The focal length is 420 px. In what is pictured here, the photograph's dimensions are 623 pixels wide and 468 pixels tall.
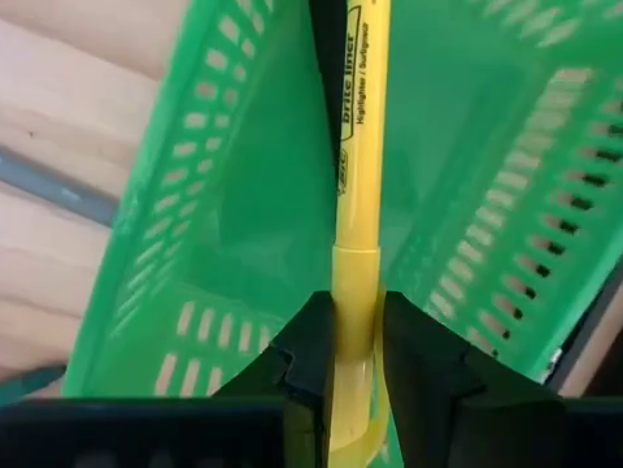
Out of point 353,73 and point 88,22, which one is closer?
point 353,73

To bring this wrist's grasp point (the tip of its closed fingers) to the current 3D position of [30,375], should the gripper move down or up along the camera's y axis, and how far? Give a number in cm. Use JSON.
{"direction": "down", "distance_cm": 3.2}

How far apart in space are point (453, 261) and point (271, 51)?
0.097 metres

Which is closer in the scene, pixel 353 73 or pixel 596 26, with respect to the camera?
pixel 353 73

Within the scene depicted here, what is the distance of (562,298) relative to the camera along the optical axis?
11.7cm

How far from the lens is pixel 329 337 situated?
0.078 m

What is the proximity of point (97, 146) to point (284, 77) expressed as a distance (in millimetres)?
65

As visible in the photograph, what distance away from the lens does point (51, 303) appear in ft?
0.495

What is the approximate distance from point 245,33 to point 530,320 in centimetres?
12.1

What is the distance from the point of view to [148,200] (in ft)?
0.320

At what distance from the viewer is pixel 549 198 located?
13.2 cm

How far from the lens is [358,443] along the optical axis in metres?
0.112

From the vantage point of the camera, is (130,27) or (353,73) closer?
(353,73)

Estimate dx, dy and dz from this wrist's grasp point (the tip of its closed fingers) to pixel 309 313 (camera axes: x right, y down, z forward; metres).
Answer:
(-0.013, -0.002, -0.018)

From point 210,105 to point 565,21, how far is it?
0.111m

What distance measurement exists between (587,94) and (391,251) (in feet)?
0.266

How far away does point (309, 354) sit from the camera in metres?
0.071

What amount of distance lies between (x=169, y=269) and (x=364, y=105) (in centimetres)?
8.9

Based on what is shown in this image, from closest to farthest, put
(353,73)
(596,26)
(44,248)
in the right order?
(353,73) < (596,26) < (44,248)

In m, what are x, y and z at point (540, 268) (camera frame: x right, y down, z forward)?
(0.071, 0.011, 0.128)

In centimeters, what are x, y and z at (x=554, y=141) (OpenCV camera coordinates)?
(8.0, -3.0, 13.6)

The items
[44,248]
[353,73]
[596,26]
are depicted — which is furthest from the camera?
[44,248]

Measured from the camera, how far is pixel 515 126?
147 millimetres

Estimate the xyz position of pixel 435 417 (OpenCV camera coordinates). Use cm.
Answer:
(2.0, 2.9, 6.7)

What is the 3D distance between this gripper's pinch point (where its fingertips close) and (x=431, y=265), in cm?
6.0

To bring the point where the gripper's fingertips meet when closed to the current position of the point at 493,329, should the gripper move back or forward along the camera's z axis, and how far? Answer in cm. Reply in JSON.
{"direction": "forward", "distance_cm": 2.4}

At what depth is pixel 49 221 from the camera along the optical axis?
14.3cm
